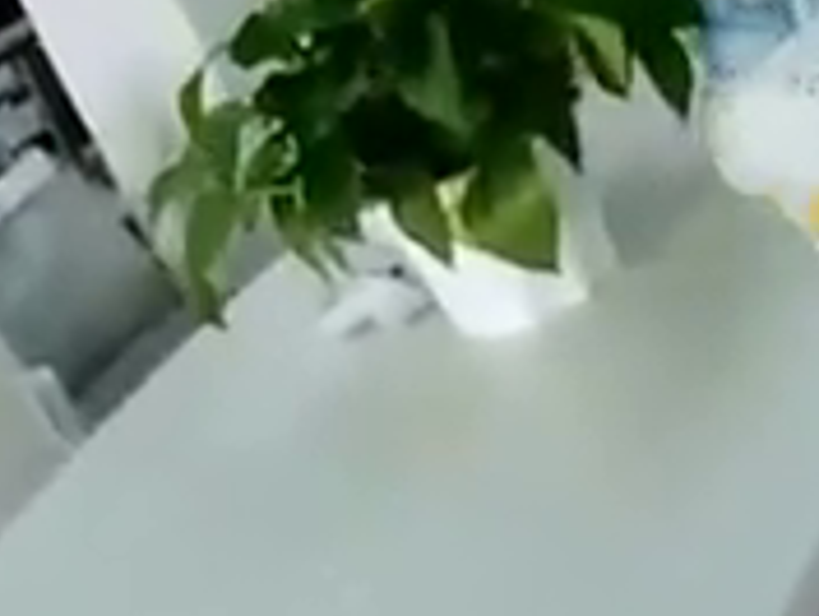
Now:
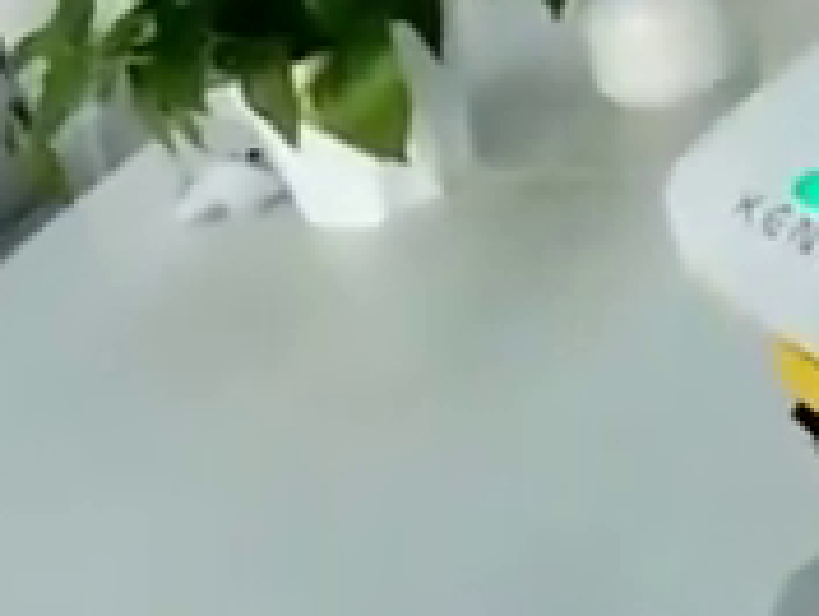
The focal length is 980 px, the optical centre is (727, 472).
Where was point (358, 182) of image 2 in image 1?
[506, 291]
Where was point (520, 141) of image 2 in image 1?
[655, 237]
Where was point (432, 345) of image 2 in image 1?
[602, 447]
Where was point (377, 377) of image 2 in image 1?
[551, 481]
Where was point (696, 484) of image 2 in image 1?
out of view
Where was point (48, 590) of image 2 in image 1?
out of view
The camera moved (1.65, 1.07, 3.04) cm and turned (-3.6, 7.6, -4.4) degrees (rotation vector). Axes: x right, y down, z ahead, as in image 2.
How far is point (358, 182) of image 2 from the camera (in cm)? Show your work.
In image 1: (506, 291)
Lens distortion: too large to triangulate
Depth ≈ 58.3 cm
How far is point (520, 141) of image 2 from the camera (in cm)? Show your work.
In image 1: (655, 237)
Lens distortion: too large to triangulate
Depth ≈ 65.2 cm
